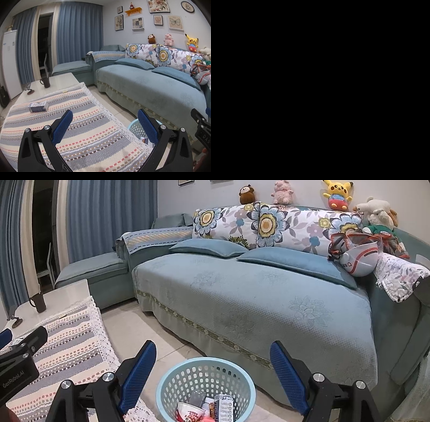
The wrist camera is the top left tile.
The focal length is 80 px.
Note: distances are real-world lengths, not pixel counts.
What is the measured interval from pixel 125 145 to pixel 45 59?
3.459 m

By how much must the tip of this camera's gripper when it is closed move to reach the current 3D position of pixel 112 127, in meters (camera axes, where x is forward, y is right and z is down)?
(0.144, 0.026, 0.114)

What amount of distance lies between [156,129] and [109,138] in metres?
0.214

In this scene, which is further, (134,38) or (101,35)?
(101,35)

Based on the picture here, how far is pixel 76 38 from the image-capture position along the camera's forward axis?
76.92 inches

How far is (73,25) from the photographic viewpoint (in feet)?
5.680

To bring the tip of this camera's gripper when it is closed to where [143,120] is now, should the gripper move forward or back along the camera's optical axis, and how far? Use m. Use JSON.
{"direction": "back", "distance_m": 0.040}

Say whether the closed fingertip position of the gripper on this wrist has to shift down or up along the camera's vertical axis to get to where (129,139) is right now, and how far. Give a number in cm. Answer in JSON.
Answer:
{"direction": "down", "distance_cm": 13.7}

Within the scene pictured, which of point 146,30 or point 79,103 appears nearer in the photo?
point 79,103

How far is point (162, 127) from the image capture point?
6.0 cm

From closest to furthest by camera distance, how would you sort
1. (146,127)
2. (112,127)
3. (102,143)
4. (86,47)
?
1. (146,127)
2. (102,143)
3. (112,127)
4. (86,47)

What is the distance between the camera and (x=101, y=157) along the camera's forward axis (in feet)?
0.547

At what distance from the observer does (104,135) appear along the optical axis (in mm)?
243

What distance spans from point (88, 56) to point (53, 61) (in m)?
1.205

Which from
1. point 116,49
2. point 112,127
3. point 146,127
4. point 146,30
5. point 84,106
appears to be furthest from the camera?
point 116,49

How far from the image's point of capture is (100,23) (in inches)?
83.55

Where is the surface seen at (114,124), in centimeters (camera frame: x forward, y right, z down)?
(28.9, 3.5, 14.2)

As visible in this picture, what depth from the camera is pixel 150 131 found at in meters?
0.069

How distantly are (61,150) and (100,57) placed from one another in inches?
50.00

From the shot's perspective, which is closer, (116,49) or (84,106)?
(84,106)

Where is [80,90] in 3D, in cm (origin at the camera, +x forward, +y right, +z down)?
(56.7, -17.7, 1.8)

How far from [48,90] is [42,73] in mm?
2833

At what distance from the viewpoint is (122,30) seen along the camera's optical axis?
164.3 centimetres

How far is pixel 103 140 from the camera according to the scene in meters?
0.227

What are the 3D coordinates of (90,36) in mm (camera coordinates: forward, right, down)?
(2165, -458, -1608)

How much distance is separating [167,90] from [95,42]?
8.088 ft

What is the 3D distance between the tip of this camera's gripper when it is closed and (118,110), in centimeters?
86.6
